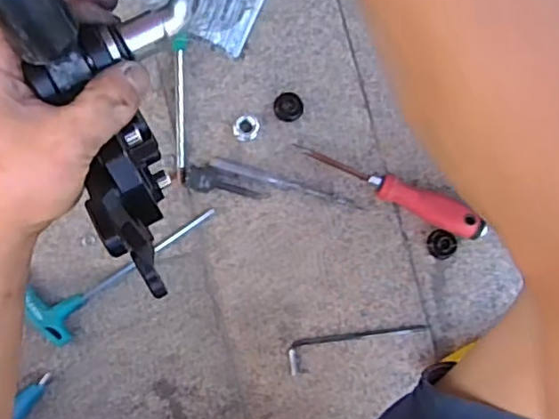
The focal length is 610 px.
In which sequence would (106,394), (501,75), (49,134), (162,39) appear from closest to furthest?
(501,75) → (49,134) → (162,39) → (106,394)

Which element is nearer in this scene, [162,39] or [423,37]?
[423,37]

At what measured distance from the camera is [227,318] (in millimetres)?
601

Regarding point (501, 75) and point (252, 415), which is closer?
point (501, 75)

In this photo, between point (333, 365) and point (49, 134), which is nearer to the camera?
point (49, 134)

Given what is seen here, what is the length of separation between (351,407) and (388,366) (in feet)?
0.180

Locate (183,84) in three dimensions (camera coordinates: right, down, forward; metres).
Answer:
(-0.096, -0.126, 0.617)

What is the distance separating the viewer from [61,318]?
0.576 metres

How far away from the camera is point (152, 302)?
59.5 cm

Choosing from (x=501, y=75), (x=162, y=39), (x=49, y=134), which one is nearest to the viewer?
(x=501, y=75)

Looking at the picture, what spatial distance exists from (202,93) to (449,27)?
43.6 cm

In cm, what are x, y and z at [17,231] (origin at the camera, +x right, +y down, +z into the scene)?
(-12.0, 1.0, 27.9)

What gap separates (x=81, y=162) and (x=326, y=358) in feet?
1.295

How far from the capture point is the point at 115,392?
58.1cm

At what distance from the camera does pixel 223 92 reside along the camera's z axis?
0.628 metres

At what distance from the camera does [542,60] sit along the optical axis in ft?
0.666

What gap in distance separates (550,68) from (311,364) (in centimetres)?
45.3

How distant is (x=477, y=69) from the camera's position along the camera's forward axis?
21.5 centimetres

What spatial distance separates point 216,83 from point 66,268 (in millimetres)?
237

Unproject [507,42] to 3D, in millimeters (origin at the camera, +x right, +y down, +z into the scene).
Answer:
(76, -56, 206)

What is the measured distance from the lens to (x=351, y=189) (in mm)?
631

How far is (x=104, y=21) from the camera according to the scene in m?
0.294

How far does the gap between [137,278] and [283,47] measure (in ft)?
0.913
